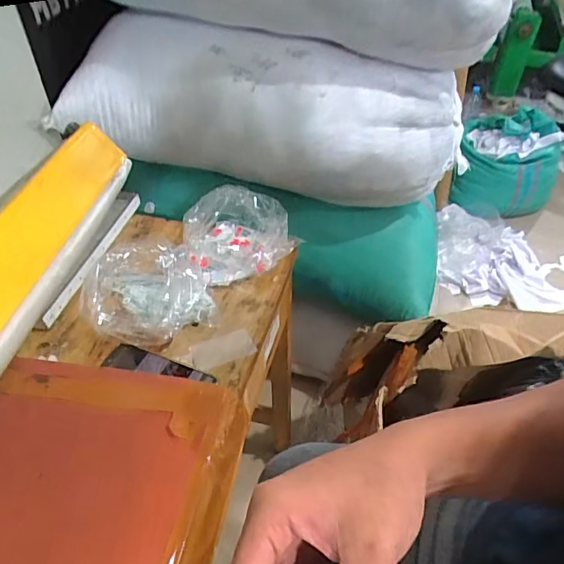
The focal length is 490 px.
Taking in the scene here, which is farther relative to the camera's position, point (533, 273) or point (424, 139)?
point (533, 273)

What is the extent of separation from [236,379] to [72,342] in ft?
0.858

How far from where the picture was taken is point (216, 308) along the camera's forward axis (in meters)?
0.758

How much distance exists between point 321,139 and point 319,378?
75.5 centimetres

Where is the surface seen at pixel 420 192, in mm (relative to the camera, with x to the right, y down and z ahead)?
(313, -201, 1096)

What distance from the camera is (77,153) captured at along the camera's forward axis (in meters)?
0.322

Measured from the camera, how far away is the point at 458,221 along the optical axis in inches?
73.29

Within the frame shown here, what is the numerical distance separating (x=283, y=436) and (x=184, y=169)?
2.461ft

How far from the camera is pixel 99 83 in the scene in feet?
3.507

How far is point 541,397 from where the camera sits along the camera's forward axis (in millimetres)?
364

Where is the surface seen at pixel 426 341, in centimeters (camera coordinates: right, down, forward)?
(28.5, 11.7, 95.8)

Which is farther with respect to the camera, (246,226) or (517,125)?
(517,125)

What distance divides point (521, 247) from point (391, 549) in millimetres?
1778

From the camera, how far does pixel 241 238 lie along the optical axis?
0.850 meters

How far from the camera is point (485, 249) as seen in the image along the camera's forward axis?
1.881m

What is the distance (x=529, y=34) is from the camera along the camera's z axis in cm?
232.9

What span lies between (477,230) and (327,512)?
71.43 inches

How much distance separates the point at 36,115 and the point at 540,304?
167.0cm

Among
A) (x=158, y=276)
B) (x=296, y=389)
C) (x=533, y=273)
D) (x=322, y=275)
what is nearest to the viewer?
(x=158, y=276)

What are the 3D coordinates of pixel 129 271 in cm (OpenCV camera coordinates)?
(-25.1, -1.7, 79.8)

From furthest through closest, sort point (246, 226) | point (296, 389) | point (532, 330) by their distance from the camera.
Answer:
point (296, 389)
point (532, 330)
point (246, 226)

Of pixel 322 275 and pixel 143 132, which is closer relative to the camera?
pixel 143 132

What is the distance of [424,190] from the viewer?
42.61 inches
